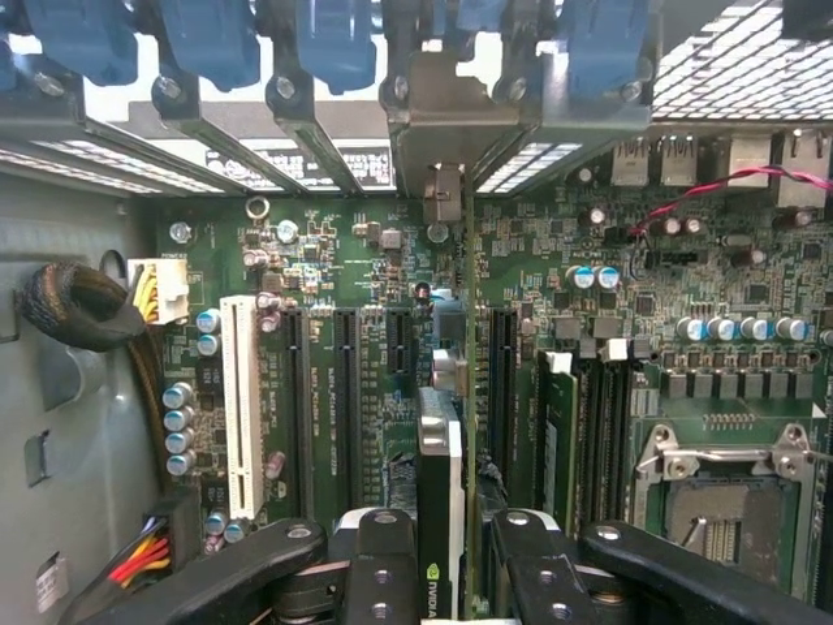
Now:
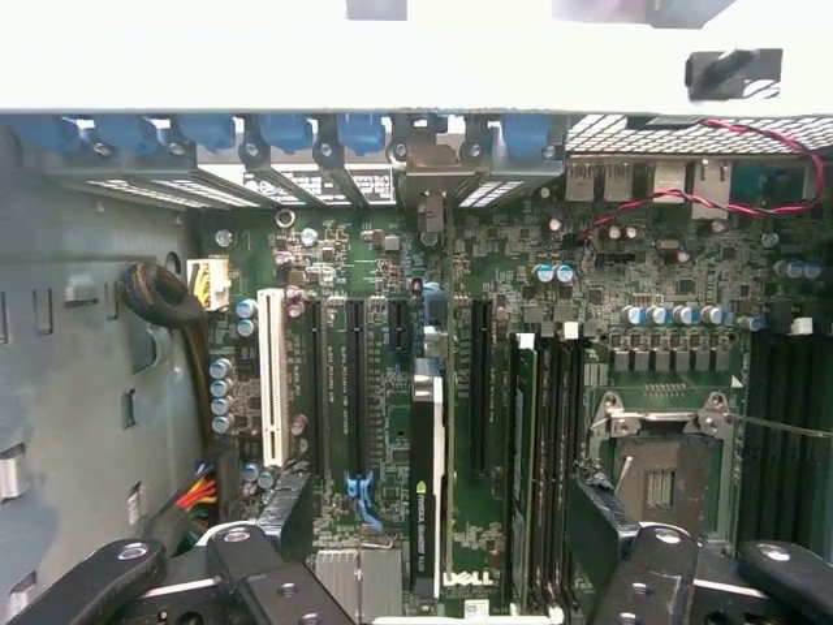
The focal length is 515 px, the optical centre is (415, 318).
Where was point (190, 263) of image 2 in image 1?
[132, 264]
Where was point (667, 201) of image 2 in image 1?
[745, 184]
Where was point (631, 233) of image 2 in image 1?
[694, 227]
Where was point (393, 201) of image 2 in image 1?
[393, 186]
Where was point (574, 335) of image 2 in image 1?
[622, 355]
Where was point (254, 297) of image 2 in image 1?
[217, 307]
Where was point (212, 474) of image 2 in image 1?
[164, 531]
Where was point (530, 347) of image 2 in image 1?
[566, 370]
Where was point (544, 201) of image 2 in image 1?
[583, 186]
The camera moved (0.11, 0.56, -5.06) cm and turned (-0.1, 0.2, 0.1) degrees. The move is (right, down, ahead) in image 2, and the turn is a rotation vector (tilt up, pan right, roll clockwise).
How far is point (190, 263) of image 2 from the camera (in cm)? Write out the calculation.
In image 1: (132, 264)
Lens distortion: small
Corrected for the turn = (132, 264) rotated by (0.1, -0.2, -0.1) degrees = (130, 263)
Parallax in x = 130 - 190 = -60 px
Pixels from centre = 130 - 415 = -285 px
Depth = (focal length × move right - pixels from centre × move ahead) / parallax = (515 × 0.11 - (-285) × (-5.06)) / (-60) = (56.65 - 1442.1) / (-60) = -1385.45 / (-60) = 23.1 cm
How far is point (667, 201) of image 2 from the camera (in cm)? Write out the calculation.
In image 1: (745, 184)
Lens distortion: small
Corrected for the turn = (745, 184) rotated by (0.1, -0.2, -0.1) degrees = (742, 183)
Parallax in x = 742 - 667 = 75 px
Pixels from centre = 742 - 415 = 327 px
Depth = (focal length × move right - pixels from centre × move ahead) / parallax = (515 × 0.11 - 327 × (-5.06)) / 75 = (56.65 - (-1654.62)) / 75 = 1711.27 / 75 = 22.8 cm
